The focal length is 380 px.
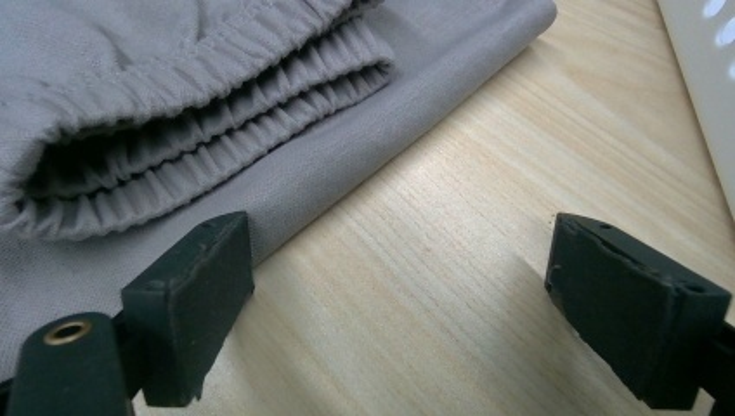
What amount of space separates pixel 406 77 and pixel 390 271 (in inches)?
2.62

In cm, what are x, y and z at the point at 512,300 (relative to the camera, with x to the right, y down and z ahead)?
(3.9, 2.5, 10.1)

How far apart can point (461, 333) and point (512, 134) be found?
70mm

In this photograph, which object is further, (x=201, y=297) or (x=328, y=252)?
(x=328, y=252)

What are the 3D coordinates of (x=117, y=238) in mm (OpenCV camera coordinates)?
(-58, 7, 86)

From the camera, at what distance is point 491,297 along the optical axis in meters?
0.10

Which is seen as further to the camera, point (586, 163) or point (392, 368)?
point (586, 163)

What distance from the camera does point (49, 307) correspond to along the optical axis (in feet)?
0.26

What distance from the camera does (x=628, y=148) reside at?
4.93 inches

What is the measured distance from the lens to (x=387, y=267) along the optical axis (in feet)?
0.34

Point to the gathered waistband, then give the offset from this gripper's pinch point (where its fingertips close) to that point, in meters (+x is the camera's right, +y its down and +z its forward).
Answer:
[200, 130], offset (-0.056, -0.028, -0.006)

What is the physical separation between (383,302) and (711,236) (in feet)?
0.32

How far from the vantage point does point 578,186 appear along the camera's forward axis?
118 millimetres

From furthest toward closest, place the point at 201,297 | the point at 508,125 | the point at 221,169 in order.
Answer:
1. the point at 508,125
2. the point at 221,169
3. the point at 201,297

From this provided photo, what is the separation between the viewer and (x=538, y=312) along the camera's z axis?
0.10 meters

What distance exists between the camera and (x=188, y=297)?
0.06 metres

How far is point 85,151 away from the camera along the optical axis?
0.317 feet
